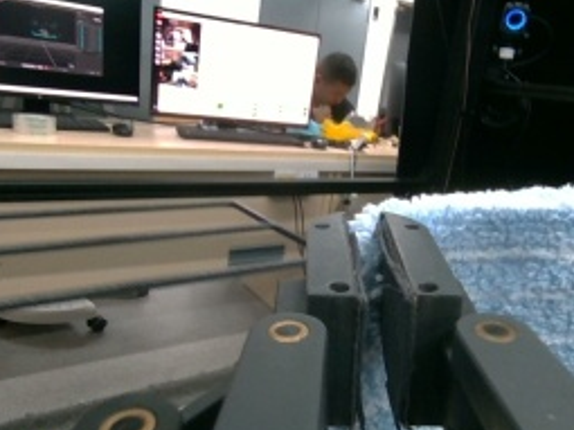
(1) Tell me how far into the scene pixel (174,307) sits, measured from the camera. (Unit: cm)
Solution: roughly 202.4 cm
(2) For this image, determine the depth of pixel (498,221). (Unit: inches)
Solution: roughly 4.6 in
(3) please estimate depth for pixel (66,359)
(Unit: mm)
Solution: roughly 1588 mm
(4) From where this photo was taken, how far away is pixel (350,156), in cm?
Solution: roughly 173.7 cm
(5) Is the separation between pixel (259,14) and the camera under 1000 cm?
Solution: yes
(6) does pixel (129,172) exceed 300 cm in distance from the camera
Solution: no
